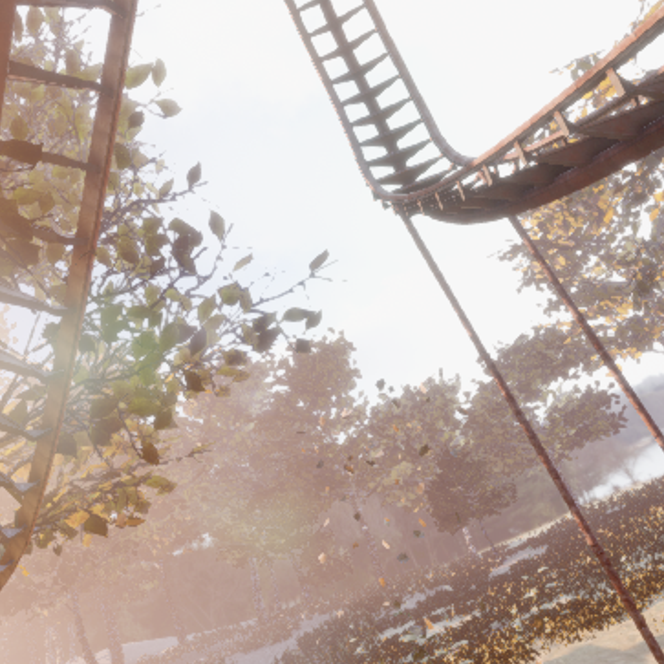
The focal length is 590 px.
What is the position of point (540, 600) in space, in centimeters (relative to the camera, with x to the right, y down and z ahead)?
(915, 1222, 2846)

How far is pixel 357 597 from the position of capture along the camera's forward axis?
205 ft

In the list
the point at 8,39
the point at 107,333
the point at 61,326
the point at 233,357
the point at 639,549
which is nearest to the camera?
the point at 8,39

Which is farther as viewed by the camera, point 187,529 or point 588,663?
point 187,529

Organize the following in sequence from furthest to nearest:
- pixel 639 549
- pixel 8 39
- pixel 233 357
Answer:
pixel 639 549 > pixel 233 357 > pixel 8 39

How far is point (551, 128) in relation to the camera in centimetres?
3876

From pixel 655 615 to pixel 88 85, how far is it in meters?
23.1

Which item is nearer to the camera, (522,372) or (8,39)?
(8,39)

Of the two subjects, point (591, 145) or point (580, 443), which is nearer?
point (591, 145)

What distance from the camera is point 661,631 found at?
64.7 ft

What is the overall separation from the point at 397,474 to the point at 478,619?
38.8m

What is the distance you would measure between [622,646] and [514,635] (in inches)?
167

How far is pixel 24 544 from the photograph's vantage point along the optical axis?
8.60 metres

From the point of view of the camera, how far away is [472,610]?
108 feet

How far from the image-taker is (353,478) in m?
72.4

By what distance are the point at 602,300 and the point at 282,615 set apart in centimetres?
5339

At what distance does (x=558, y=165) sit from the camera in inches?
410

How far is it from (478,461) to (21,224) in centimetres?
4764

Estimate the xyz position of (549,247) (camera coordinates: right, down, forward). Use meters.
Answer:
(22.16, -8.90, 65.56)

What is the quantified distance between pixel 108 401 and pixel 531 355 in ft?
202

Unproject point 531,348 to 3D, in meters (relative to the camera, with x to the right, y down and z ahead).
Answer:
(20.58, 1.72, 66.45)

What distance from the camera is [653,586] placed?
22998 millimetres

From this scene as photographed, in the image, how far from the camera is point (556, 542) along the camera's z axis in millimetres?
44526
